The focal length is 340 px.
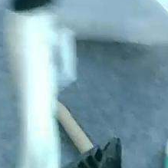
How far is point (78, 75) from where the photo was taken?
1.032 feet

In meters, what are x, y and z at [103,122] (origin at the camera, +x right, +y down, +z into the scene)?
(0.016, 0.032, 0.288)

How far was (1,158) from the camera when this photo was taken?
0.942 ft

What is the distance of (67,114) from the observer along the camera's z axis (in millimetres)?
290

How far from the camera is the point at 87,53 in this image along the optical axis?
1.067 ft

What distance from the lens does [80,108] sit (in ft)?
0.979

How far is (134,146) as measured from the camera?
274 mm

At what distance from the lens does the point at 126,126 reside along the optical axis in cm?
28.4

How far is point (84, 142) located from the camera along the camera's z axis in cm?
27.4

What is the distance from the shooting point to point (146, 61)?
0.312 meters

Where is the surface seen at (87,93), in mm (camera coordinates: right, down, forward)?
(3, 8, 305)

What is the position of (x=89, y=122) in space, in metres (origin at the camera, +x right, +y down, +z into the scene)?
(0.004, 0.032, 0.291)
